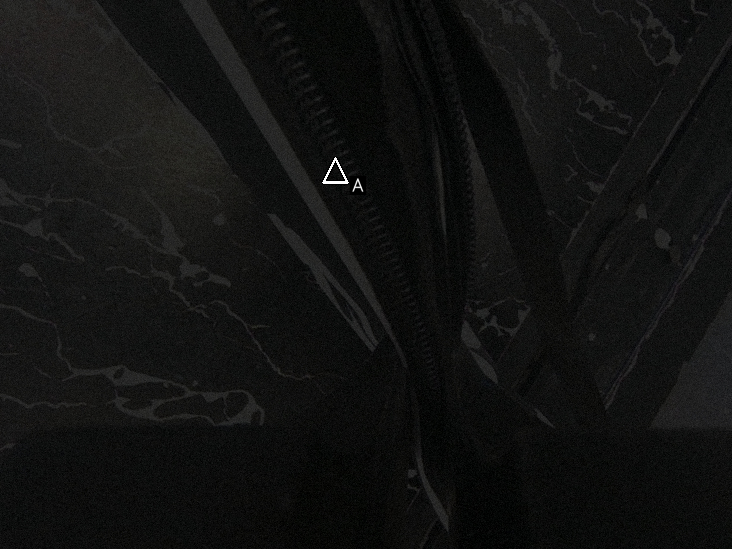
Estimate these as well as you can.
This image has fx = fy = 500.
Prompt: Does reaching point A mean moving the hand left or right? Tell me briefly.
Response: From the hand's current position, point A is to the left.

